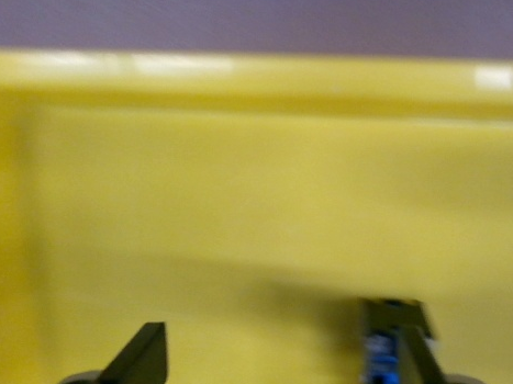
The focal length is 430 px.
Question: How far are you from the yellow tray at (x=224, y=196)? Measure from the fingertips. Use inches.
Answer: Around 2.9 in.

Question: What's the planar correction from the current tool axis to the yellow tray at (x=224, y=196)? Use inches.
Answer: 1.2 in to the left / 1.9 in up.

